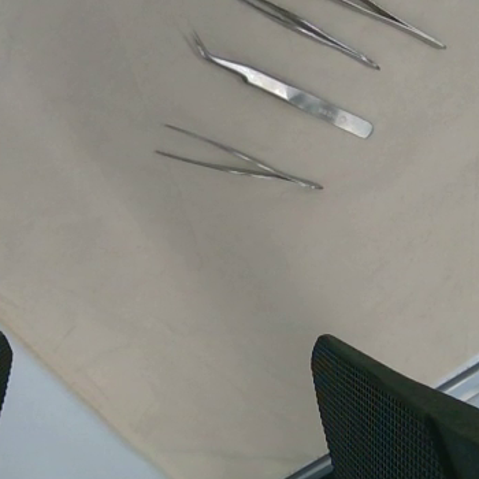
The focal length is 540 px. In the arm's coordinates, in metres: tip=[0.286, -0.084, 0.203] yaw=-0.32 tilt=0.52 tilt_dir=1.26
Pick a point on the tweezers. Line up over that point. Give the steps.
Tweezers: pixel (283, 91)
Spot straight below the gripper: (164, 201)
Gap right in the picture ≈ 0.068 m
Gap up in the picture ≈ 0.066 m
Picture right, in the arm's axes = (cos(yaw), sin(yaw)) = (cos(-0.32), sin(-0.32)) = (0.949, -0.315)
Picture up, in the arm's axes = (-sin(yaw), cos(yaw)) = (0.315, 0.949)
Move = gap right × picture right + gap up × picture up = 0.068 × (0.949, -0.315) + 0.066 × (0.315, 0.949) = (0.085, 0.041) m
New position = tip + move = (0.286, -0.084) + (0.085, 0.041) = (0.371, -0.043) m
Distance to move = √(0.085² + 0.041²) = 0.094 m
Lined up before the move (within 0.02 m)? 0.094 ≥ 0.02, so no
